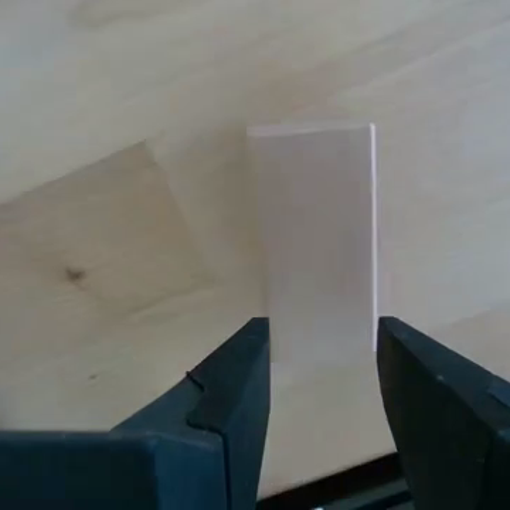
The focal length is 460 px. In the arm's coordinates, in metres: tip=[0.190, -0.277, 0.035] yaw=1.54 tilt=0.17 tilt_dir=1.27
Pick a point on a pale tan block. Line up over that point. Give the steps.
Pale tan block: pixel (315, 233)
Going straight down, the gripper lands at: (281, 266)
Error right in the image ~ 0.011 m
Error up in the image ~ 0.011 m
Image right, in the arm's axes = (cos(yaw), sin(yaw)) = (cos(1.54), sin(1.54)) = (0.031, 1.000)
Image up, in the arm's axes = (-sin(yaw), cos(yaw)) = (-1.000, 0.031)
Move = error right * image right + error up * image up = 0.011 * (0.031, 1.000) + 0.011 * (-1.000, 0.031) = (-0.011, 0.011) m
New position = tip + move = (0.190, -0.277) + (-0.011, 0.011) = (0.179, -0.266) m
Distance to move = sqrt((-0.011)**2 + 0.011**2) = 0.016 m
Lined up already (within 0.02 m)? 0.016 < 0.02, so yes
